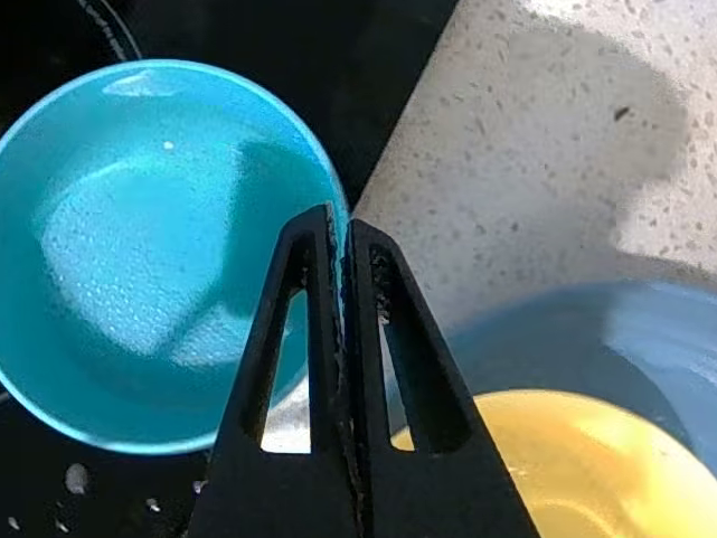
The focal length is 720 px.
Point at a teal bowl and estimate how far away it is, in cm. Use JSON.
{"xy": [151, 175], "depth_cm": 19.8}
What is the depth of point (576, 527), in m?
0.22
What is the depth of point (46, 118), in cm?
18.1
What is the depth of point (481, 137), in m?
0.24
